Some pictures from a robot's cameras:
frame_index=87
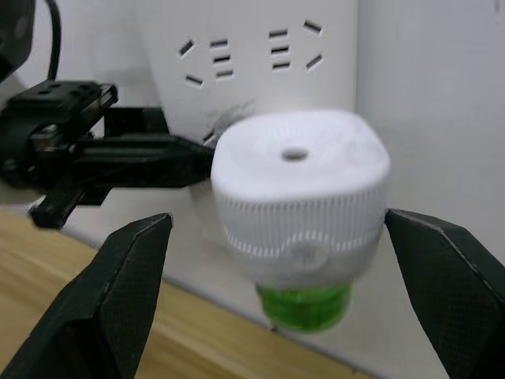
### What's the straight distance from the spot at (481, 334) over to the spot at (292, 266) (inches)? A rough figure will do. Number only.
2

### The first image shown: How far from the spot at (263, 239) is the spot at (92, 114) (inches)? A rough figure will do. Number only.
5

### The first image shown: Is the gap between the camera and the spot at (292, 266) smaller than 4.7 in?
yes

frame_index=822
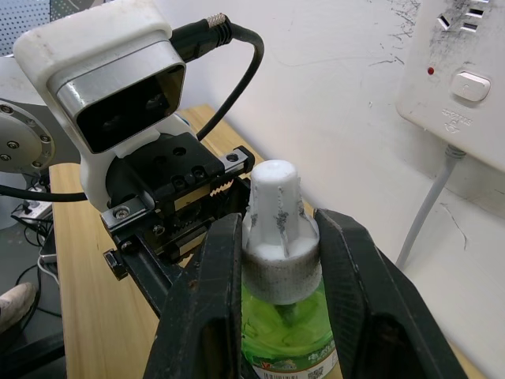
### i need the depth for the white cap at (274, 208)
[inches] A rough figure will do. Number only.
3

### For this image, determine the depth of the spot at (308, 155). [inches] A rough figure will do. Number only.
16

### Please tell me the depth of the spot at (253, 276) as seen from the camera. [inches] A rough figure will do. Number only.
4

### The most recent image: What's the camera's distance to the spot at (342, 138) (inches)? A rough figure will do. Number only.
13

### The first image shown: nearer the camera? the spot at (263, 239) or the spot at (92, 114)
spot at (263, 239)

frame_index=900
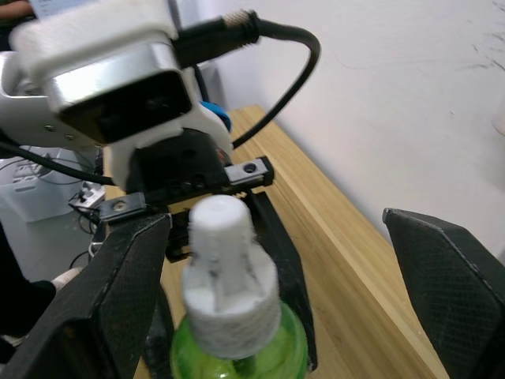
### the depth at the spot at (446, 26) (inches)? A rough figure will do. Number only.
9

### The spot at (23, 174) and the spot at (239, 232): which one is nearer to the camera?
spot at (239, 232)

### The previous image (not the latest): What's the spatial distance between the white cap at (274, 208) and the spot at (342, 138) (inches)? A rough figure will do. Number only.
11

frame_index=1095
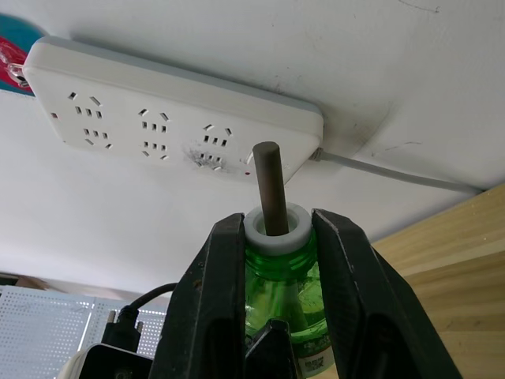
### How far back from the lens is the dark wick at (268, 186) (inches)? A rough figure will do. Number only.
3

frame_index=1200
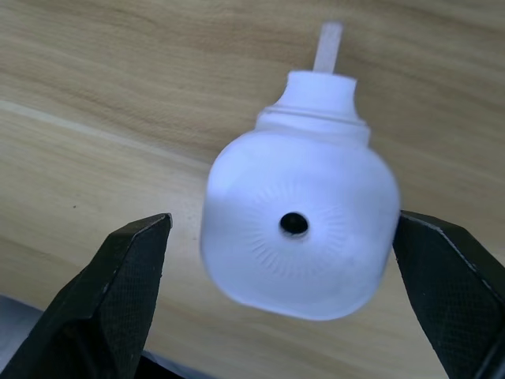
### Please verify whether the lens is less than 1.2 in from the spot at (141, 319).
no

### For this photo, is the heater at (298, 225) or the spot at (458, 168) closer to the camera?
heater at (298, 225)

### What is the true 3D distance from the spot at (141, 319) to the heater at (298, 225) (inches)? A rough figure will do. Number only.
2

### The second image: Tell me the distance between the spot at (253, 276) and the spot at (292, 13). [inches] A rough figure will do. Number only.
14

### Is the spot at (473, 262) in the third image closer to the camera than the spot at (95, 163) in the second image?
yes

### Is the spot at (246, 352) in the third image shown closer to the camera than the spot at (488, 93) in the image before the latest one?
yes

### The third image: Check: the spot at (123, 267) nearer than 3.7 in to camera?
yes

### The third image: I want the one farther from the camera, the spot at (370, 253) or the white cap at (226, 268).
spot at (370, 253)

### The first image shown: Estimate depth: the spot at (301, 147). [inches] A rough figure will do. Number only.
4

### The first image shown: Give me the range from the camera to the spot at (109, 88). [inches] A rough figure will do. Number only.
7

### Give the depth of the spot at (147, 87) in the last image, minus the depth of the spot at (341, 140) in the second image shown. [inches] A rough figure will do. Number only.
-9

